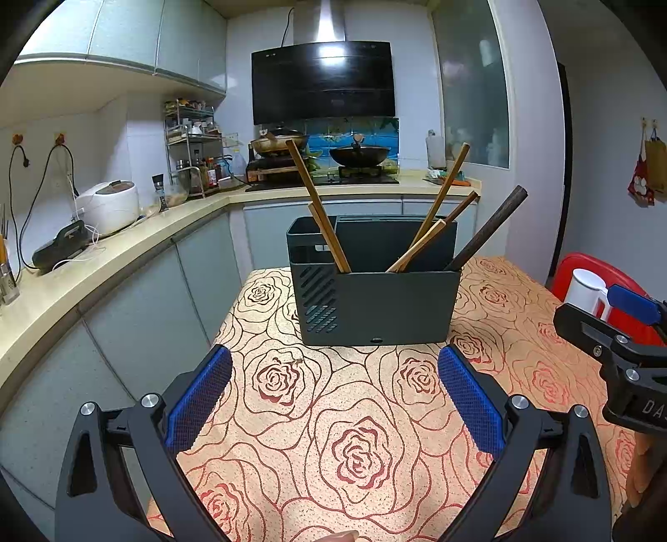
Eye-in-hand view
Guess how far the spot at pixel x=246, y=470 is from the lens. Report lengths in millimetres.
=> The camera is 185 millimetres from the spot at pixel x=246, y=470.
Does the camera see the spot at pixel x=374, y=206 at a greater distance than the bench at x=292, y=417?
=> yes
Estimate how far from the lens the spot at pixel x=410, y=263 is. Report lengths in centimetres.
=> About 32.8 centimetres.
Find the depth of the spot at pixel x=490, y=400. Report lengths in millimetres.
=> It's about 68 millimetres away.
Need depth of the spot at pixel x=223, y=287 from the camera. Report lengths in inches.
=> The depth is 43.0 inches.
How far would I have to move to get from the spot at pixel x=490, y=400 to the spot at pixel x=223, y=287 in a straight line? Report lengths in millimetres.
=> Close to 1163 millimetres.
